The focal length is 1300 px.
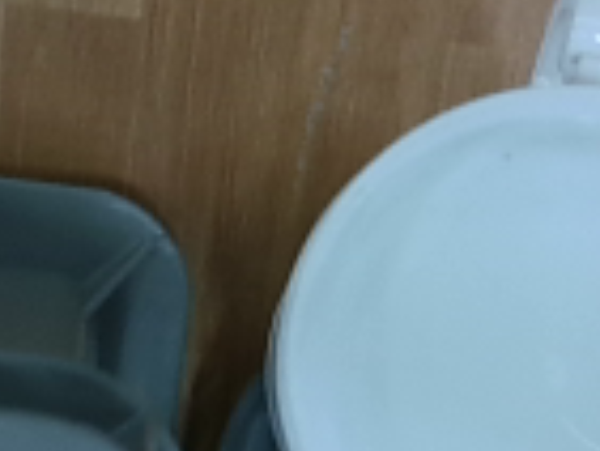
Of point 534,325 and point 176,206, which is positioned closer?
point 534,325

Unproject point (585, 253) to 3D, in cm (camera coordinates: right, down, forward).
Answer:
(3.4, 0.3, 15.4)

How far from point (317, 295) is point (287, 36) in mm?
129

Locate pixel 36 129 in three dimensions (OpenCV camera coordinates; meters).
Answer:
(-0.055, -0.020, 0.271)

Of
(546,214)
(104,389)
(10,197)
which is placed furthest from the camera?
(10,197)

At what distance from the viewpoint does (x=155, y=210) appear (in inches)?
10.93

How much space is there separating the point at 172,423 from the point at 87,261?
44 mm

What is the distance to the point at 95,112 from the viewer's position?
0.270 m

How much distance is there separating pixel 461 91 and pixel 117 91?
72 mm

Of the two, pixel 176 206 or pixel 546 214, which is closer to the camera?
pixel 546 214

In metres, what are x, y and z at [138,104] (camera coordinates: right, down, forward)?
(-0.034, -0.025, 0.270)

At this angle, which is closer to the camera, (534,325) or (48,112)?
(534,325)

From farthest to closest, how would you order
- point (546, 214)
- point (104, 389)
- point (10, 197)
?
point (10, 197) → point (104, 389) → point (546, 214)

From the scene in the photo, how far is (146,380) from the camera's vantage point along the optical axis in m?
0.278

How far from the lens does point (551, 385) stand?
154 millimetres

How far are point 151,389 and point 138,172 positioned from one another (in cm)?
4.7

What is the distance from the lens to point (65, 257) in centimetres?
26.6

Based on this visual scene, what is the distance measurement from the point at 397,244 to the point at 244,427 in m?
0.122

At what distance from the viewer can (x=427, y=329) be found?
0.504ft

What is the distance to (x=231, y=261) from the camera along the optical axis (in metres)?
0.283

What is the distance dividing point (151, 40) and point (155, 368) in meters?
0.069

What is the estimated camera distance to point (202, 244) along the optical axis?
0.281m

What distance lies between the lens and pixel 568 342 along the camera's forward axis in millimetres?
155
